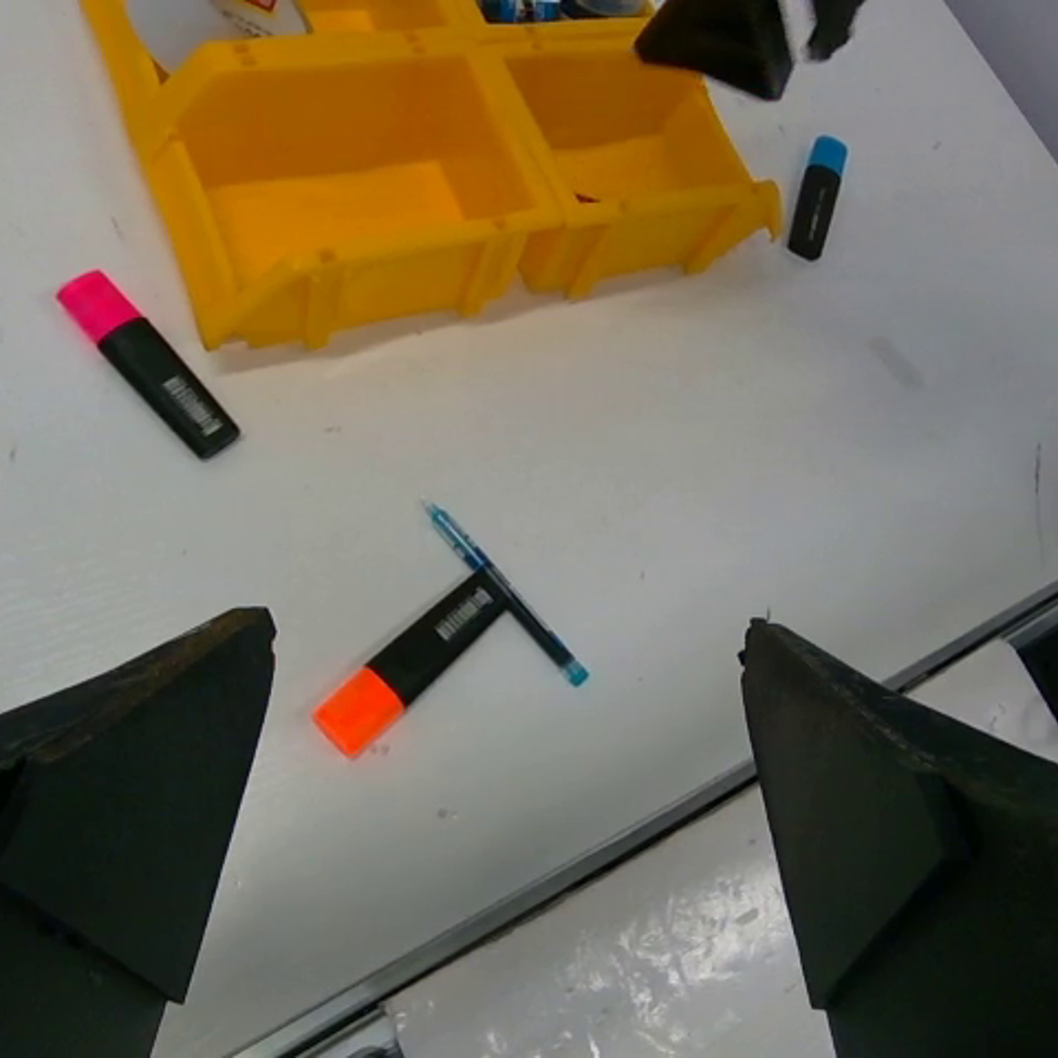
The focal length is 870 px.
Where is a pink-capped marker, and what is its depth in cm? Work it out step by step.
Pixel: (144, 358)
Opposite edges: (75, 279), (223, 448)
Apparent size = sqrt((223 - 75)^2 + (448 - 279)^2) = 225 px
Actual size: about 10.7 cm
Depth = focal length * actual size / apparent size = 870 * 10.7 / 225 = 41.4 cm
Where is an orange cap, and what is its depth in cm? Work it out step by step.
Pixel: (364, 706)
Opposite edges: (331, 739), (387, 683)
Apparent size = sqrt((387 - 331)^2 + (739 - 683)^2) = 79 px
Actual size: about 3.4 cm
Depth = focal length * actual size / apparent size = 870 * 3.4 / 79 = 37.4 cm
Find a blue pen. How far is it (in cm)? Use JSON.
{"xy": [461, 541], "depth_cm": 43.3}
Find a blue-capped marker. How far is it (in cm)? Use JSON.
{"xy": [818, 188], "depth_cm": 59.5}
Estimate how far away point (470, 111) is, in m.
0.46
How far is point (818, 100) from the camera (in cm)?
65.4
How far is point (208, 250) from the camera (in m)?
0.41
